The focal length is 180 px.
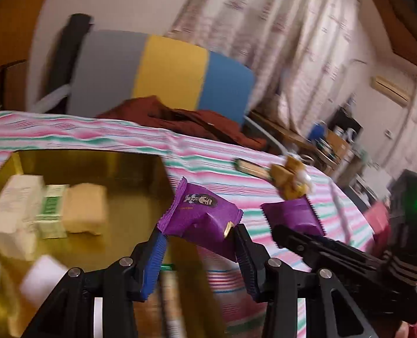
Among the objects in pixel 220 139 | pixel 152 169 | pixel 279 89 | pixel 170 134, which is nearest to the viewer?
pixel 152 169

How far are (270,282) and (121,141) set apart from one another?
0.39 meters

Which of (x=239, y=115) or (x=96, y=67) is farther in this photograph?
(x=239, y=115)

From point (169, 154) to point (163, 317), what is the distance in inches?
12.49

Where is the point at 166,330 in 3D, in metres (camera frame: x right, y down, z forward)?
(-0.033, 0.131, 0.099)

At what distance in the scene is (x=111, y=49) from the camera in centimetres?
69.4

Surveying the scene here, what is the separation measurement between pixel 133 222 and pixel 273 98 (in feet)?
4.77

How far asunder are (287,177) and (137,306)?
0.45 m

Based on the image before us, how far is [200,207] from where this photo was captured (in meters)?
0.11

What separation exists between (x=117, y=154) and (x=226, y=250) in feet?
0.73

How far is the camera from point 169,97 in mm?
931

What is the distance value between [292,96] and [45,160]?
161.1 centimetres

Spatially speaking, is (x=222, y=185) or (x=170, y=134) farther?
(x=170, y=134)

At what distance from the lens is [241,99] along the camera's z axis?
1.13 m

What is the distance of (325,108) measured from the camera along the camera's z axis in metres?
1.81

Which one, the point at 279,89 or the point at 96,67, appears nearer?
the point at 96,67

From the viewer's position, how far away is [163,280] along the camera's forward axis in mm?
144

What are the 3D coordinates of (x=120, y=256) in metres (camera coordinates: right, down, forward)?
(-0.100, 0.100, 0.170)

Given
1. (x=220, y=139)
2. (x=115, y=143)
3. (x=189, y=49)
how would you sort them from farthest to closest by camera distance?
(x=189, y=49) → (x=220, y=139) → (x=115, y=143)

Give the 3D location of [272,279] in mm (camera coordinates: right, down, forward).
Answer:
(29, 49, 65)

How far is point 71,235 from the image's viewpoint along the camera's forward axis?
0.16 meters

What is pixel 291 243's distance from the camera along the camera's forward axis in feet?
0.52

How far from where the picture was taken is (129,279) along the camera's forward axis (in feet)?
0.20
